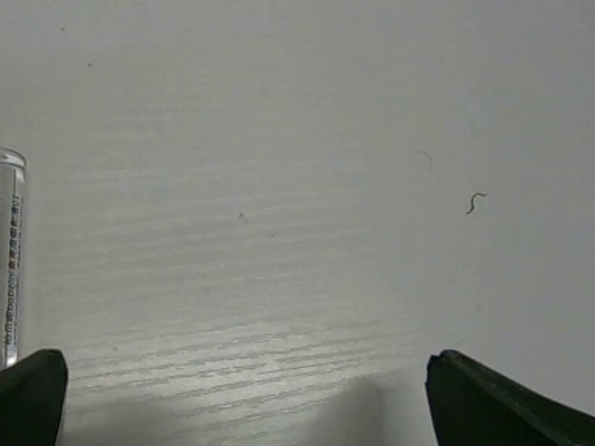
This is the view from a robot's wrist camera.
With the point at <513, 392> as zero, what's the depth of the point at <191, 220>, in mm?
about 56 mm
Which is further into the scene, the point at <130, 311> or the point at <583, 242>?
the point at <583, 242>
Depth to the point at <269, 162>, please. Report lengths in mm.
about 182 mm
